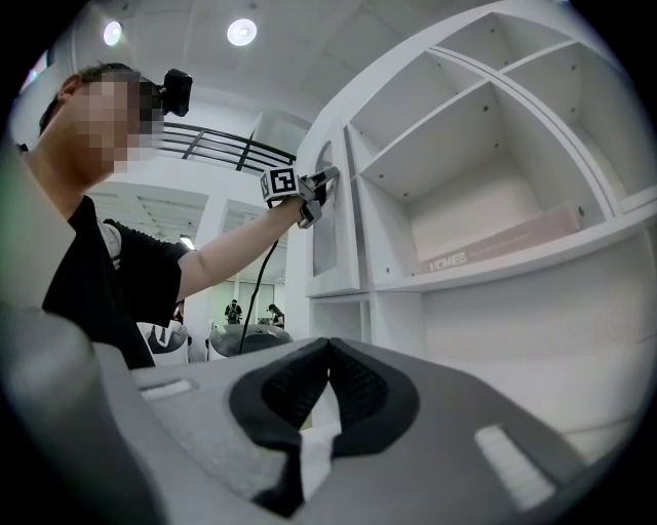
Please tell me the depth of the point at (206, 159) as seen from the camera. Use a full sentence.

The point at (206, 159) is at a depth of 1.625m.

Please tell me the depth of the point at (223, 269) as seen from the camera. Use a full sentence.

The point at (223, 269) is at a depth of 0.299m.

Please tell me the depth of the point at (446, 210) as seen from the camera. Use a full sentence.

The point at (446, 210) is at a depth of 0.396m.

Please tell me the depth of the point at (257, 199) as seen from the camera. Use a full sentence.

The point at (257, 199) is at a depth of 1.728m.

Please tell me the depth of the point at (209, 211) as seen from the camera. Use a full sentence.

The point at (209, 211) is at a depth of 1.386m.

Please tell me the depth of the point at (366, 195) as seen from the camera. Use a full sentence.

The point at (366, 195) is at a depth of 0.392m.

